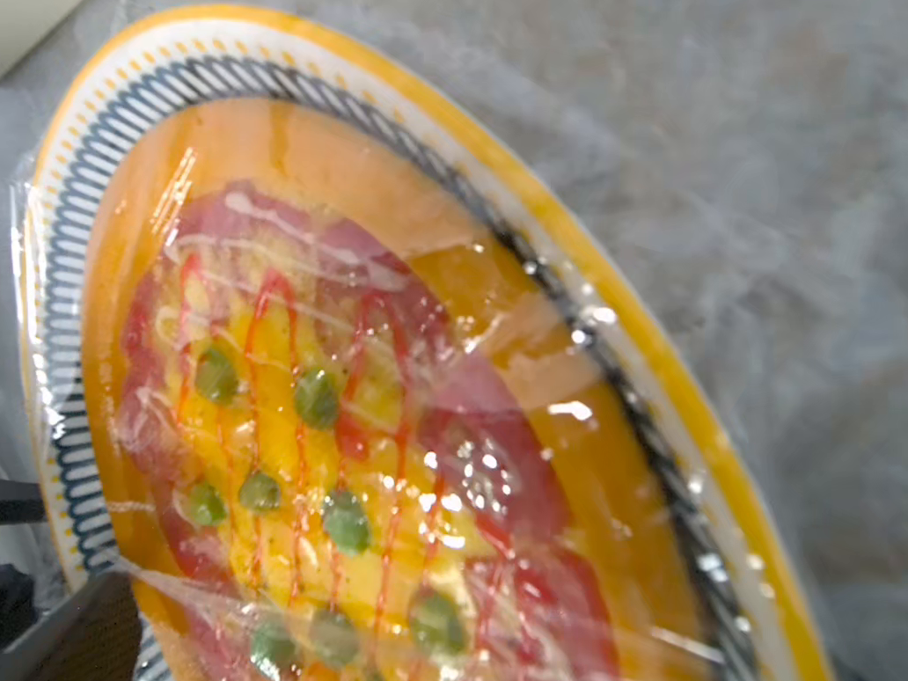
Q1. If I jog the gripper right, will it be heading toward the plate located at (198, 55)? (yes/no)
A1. no

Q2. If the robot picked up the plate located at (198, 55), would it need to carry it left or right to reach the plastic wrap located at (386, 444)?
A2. right

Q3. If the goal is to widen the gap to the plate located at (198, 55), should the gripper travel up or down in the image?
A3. down

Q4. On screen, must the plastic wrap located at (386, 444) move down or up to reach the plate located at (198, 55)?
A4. up

